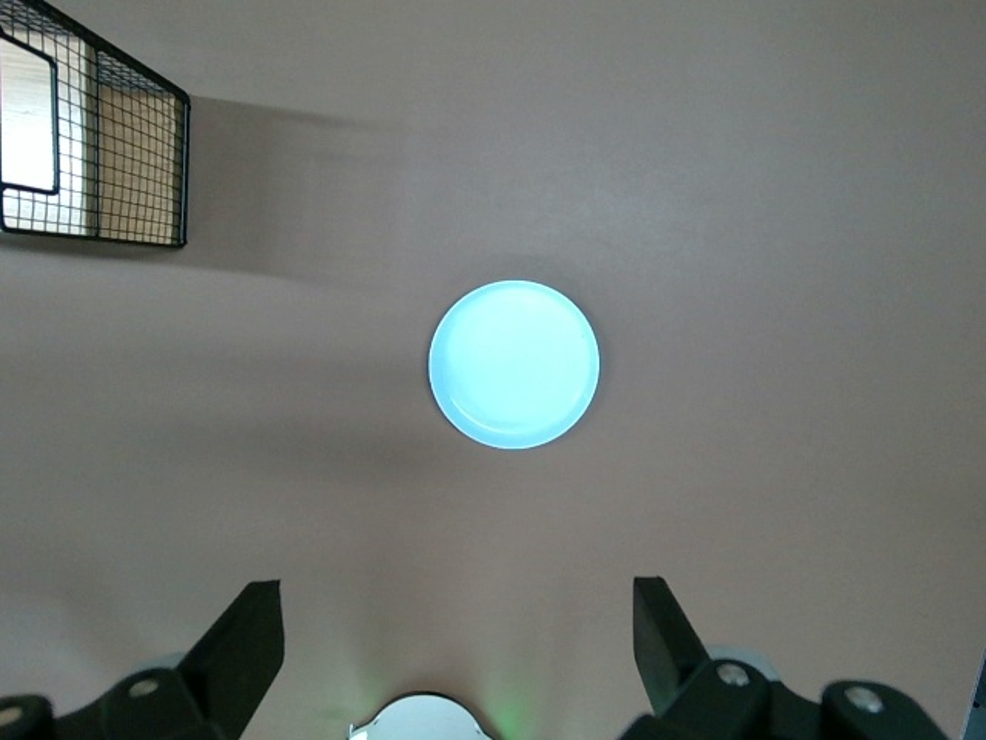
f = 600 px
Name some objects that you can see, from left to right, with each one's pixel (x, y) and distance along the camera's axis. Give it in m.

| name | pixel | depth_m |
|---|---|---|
| black wire basket | [94, 144] | 0.476 |
| light blue plate | [515, 364] | 0.662 |

